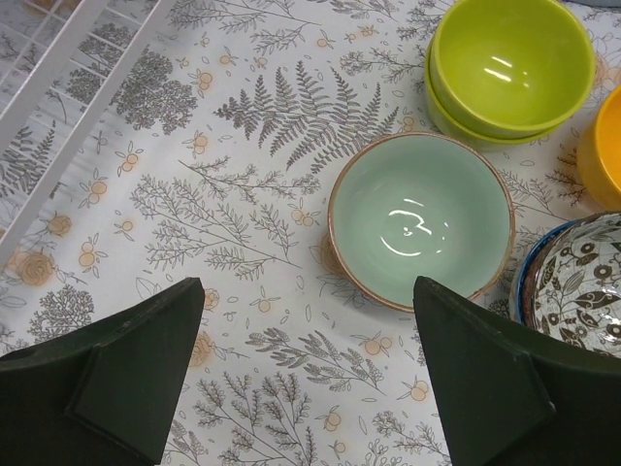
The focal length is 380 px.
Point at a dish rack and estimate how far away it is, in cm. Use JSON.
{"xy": [50, 112], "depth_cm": 33.3}
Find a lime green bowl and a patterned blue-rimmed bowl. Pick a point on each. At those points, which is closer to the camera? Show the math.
Lime green bowl: pixel (514, 60), depth ≈ 29.1 cm
Patterned blue-rimmed bowl: pixel (516, 310), depth ≈ 23.9 cm
Compare the depths: 23.9 < 29.1
Closer: patterned blue-rimmed bowl
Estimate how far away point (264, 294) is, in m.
0.300
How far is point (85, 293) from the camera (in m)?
0.303
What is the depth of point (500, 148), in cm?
31.7
